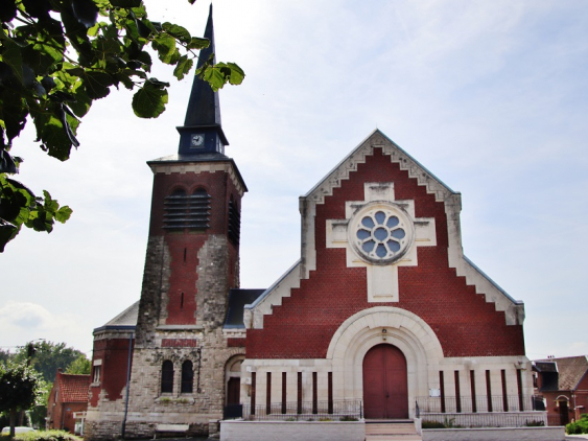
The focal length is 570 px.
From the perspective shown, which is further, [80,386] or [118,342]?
[80,386]

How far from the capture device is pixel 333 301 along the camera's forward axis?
20698 mm

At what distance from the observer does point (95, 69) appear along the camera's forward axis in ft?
11.6

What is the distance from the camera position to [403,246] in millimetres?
21169

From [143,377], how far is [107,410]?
2.26 m

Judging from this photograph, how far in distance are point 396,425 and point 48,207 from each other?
1712cm

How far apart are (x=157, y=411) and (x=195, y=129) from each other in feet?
48.8

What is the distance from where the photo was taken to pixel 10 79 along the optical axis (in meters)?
2.74

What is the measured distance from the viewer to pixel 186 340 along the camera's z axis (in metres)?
27.6

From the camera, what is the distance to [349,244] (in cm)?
2130

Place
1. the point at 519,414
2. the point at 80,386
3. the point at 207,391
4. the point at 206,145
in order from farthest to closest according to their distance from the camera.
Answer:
the point at 80,386 > the point at 206,145 > the point at 207,391 > the point at 519,414

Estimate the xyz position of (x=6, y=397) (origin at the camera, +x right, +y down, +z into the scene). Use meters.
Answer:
(-12.66, 7.82, 25.52)

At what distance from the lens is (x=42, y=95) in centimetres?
301

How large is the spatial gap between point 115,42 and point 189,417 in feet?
82.9

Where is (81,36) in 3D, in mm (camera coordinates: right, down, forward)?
(-1103, -960, 3026)

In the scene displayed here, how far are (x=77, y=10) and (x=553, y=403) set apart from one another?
53.8 metres

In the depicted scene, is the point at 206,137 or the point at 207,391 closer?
the point at 207,391

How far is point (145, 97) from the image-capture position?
3.60 meters

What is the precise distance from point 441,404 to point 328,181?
30.1ft

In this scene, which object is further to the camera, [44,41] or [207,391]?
[207,391]

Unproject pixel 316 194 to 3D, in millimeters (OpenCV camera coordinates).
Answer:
(898, -988, 22061)

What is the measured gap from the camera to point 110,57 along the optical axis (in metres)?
3.54

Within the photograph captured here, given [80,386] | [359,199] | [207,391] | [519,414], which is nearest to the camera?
[519,414]
